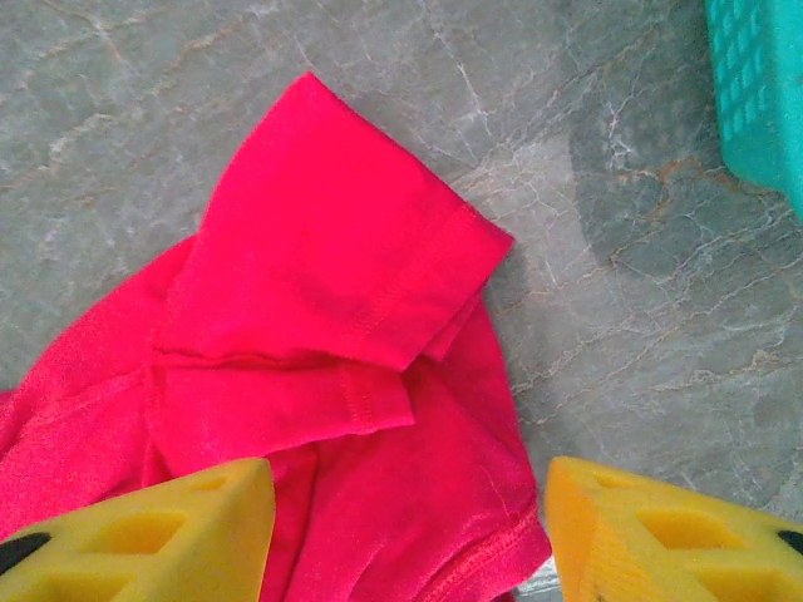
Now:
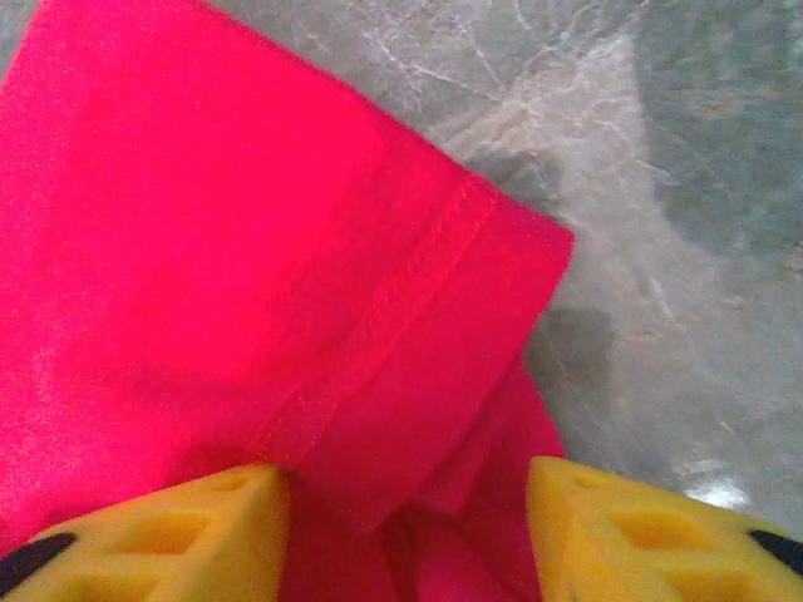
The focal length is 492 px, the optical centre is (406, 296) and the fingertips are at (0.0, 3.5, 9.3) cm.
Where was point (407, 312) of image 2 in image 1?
[419, 273]
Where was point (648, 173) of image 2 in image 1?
[545, 208]
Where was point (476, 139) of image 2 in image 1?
[461, 185]
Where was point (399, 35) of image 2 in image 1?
[427, 131]
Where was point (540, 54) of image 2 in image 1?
[495, 147]
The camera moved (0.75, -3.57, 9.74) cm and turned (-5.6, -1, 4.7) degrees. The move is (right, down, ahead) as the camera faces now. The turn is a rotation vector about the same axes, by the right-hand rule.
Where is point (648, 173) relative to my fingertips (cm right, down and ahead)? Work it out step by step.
Same point in image 1: (545, 208)
Lens distortion: small
Corrected for the turn = (545, 208) rotated by (5.6, 1, -4.7) degrees = (548, 145)
Parallax in x = 548 - 648 = -100 px
Pixels from centre = 548 - 406 = 142 px
Depth = (focal length * move right - pixels from centre * move ahead) / parallax = (492 * 0.75 - 142 * 9.74) / (-100) = (369 - 1383.08) / (-100) = -1014.08 / (-100) = 10.1 cm
Right of the camera = (x - centre x) * depth / focal length = (648 - 406) * 10.1 / 492 = 5.0 cm
Down from the camera = (y - centre y) * depth / focal length = (173 - 296) * 10.1 / 492 = -2.5 cm
Offset = (right, down, depth) - fingertips = (5.0, -2.5, 10.1) - (0.0, 3.5, 9.3) = (5.0, -6.0, 0.8) cm
Is that point where the fingertips would close? no
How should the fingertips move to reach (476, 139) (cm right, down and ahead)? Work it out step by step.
Same point in image 1: (461, 185)
Lens distortion: small
Corrected for the turn = (461, 185) rotated by (5.6, 1, -4.7) degrees = (460, 128)
Parallax in x = 460 - 476 = -16 px
Pixels from centre = 460 - 406 = 54 px
Depth = (focal length * move right - pixels from centre * move ahead) / parallax = (492 * 0.75 - 54 * 9.74) / (-16) = (369 - 525.96) / (-16) = -156.96 / (-16) = 9.8 cm
Right of the camera = (x - centre x) * depth / focal length = (476 - 406) * 9.8 / 492 = 1.4 cm
Down from the camera = (y - centre y) * depth / focal length = (139 - 296) * 9.8 / 492 = -3.1 cm
Offset = (right, down, depth) - fingertips = (1.4, -3.1, 9.8) - (0.0, 3.5, 9.3) = (1.4, -6.6, 0.5) cm
Is that point where the fingertips would close? no
